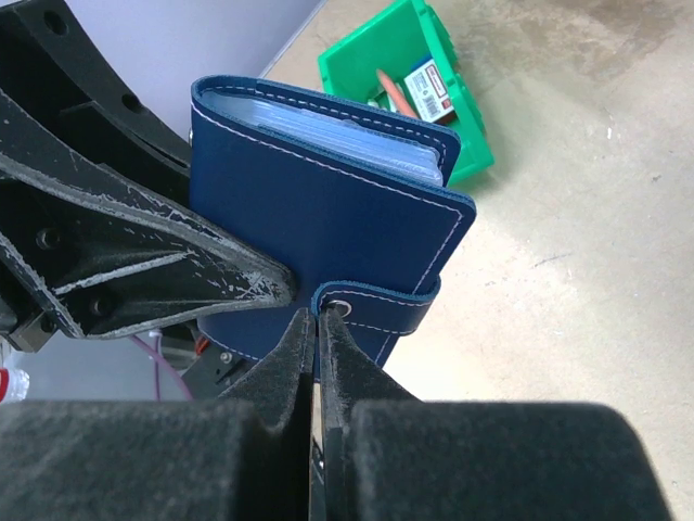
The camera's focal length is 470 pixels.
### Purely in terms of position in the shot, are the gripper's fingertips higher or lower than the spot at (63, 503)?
Higher

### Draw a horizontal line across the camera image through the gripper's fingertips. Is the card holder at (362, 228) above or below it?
Above

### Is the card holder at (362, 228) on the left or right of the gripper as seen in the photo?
Right

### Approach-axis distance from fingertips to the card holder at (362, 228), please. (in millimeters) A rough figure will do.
5 mm

